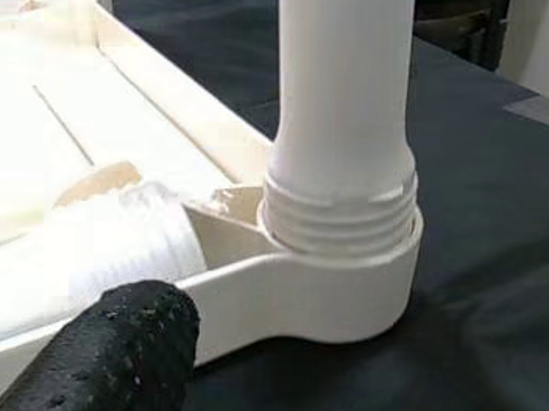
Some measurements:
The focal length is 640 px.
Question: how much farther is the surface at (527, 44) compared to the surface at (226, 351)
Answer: 24.5 inches

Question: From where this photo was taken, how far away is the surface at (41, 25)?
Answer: 18.5 inches

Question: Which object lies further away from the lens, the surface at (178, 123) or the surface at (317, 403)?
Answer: The surface at (178, 123)

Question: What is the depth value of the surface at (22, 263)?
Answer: 8.8 inches

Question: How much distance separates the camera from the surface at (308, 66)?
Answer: 8.3 inches

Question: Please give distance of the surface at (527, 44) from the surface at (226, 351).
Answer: 30.6 inches

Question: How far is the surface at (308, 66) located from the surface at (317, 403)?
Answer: 4.6 inches

